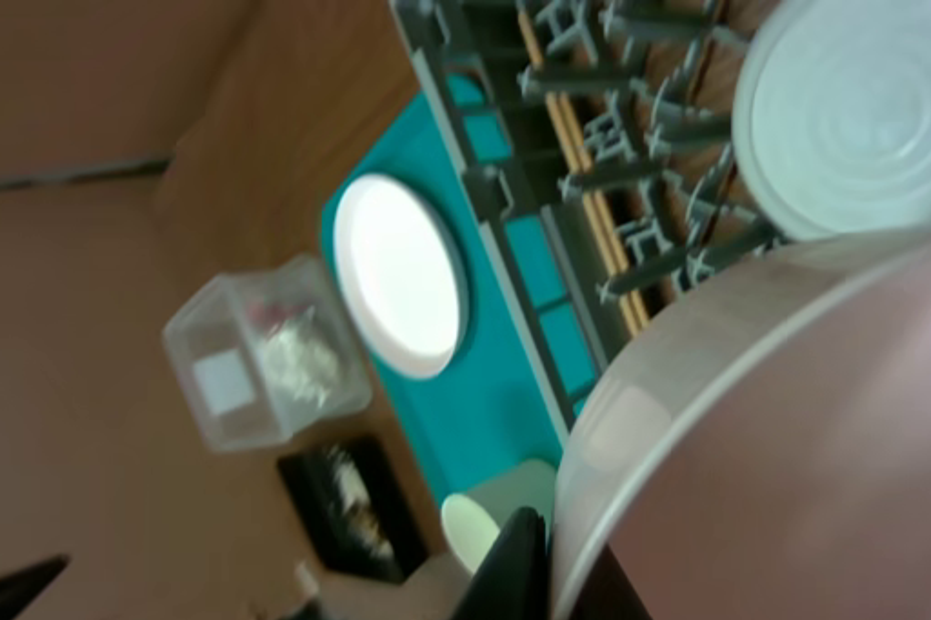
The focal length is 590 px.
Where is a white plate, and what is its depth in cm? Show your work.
Location: (399, 260)
Edges: (376, 174), (427, 377)
Apparent size = sqrt((427 - 376)^2 + (377 - 174)^2) = 209 px
True size ≈ 18.7 cm
Distance = focal length * true size / apparent size = 590 * 18.7 / 209 = 52.8 cm
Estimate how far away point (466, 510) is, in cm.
44.2
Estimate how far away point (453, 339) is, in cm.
52.1
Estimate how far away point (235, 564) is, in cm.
102.9
